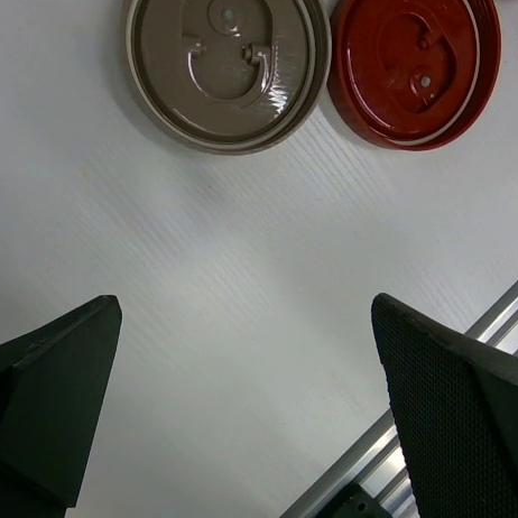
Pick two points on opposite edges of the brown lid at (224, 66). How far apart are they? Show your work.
Real span ≈ 11.0 cm
Opposite edges: (130, 66), (327, 66)
Span in pixels = 327 - 130 = 197 px
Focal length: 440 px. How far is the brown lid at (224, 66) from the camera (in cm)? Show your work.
Distance from the camera = focal length · real span / span in pixels = 440 · 11.0 / 197 = 24.6 cm
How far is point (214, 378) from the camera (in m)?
0.286
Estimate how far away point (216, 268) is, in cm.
27.2
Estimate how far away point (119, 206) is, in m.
0.248
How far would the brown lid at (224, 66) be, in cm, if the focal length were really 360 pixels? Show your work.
Distance from the camera = focal length · real span / span in pixels = 360 · 11.0 / 197 = 20.1 cm
